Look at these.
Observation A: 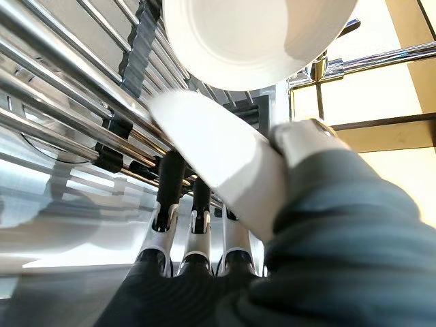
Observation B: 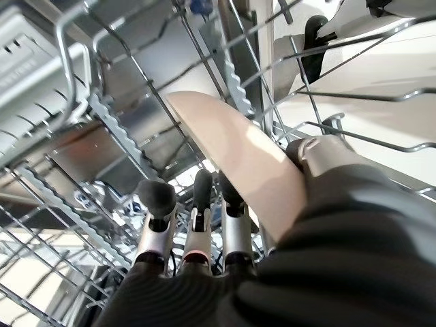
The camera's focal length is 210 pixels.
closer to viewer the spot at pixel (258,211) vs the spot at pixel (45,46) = spot at pixel (258,211)
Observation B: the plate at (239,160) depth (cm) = 8.7
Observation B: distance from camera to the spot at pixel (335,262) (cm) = 4.9
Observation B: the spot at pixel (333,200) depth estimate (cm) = 5.8
